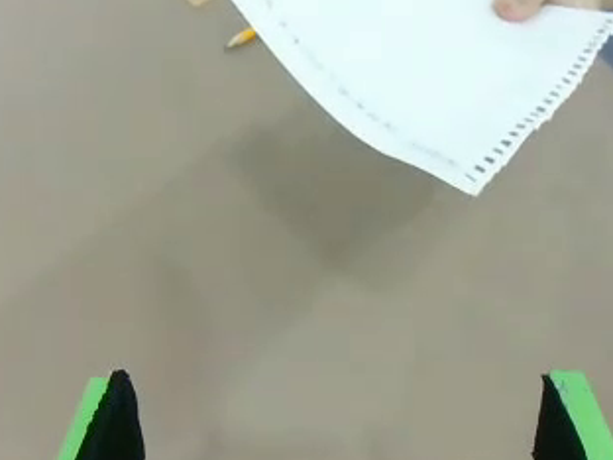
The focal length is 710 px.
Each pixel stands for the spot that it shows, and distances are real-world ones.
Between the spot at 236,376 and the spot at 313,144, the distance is 17.3 centimetres.
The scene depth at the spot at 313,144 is 51.1 centimetres.
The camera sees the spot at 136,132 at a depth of 50.4 centimetres.
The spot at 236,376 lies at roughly 45.1 centimetres from the camera.
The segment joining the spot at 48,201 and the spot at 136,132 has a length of 8.1 centimetres.
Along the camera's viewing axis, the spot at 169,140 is 50.3 centimetres out.
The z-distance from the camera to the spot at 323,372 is 45.6 centimetres.
